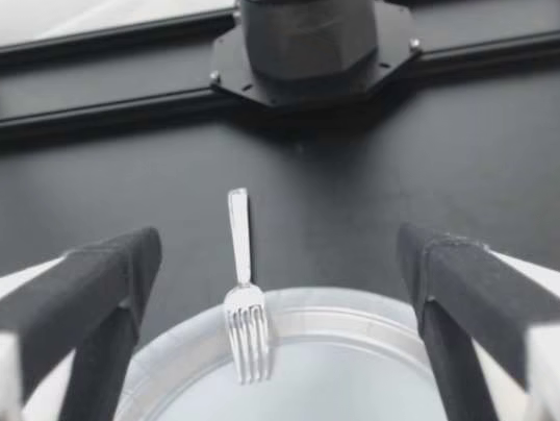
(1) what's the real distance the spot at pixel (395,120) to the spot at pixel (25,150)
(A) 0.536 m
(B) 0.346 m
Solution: (B)
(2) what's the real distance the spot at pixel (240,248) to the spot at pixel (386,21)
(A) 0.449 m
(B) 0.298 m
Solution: (B)
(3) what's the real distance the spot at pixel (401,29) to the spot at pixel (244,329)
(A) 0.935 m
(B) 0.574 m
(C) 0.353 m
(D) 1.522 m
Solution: (C)
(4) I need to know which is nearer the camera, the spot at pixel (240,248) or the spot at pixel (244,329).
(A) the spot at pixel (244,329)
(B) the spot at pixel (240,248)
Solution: (A)
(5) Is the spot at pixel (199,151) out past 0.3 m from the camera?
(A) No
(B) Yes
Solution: (B)
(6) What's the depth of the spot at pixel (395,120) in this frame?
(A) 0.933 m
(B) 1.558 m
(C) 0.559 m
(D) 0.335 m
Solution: (C)
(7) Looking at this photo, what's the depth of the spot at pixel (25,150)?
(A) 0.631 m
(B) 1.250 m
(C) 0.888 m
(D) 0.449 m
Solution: (A)
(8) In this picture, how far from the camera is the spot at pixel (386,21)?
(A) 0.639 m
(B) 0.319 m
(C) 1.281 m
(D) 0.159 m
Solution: (A)
